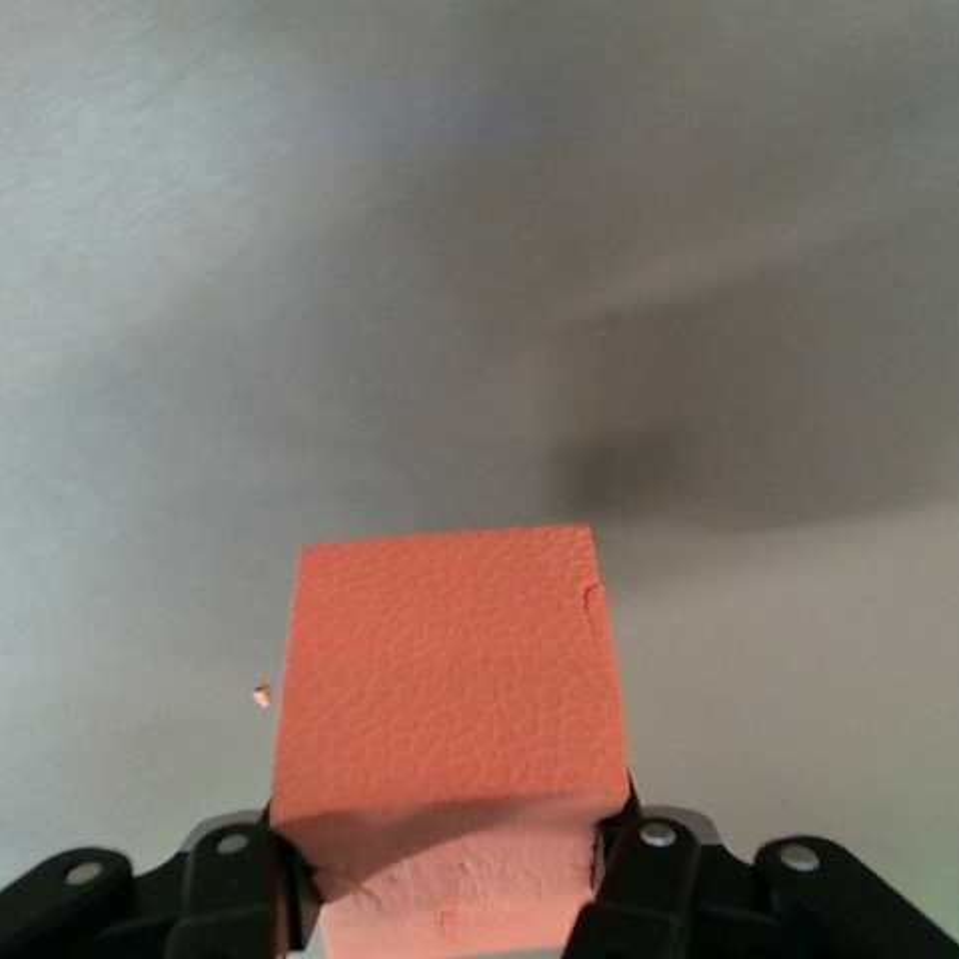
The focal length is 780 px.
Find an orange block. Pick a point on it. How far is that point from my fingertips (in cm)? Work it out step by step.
Where the fingertips would meet: at (463, 764), depth ~ 16.4 cm
Orange block: at (450, 764), depth ~ 11.5 cm
Ahead = object depth - fingertip depth = 11.5 - 16.4 = -4.9 cm
Right of the fingertips ~ 0.1 cm
Down from the fingertips ~ -1.8 cm
Total distance = sqrt(ahead**2 + right**2 + down**2) = sqrt((-4.9)**2 + 0.1**2 + (-1.8)**2) = 5.2 cm
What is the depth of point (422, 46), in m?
0.157
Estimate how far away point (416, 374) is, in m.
0.213
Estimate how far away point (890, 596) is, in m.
0.234
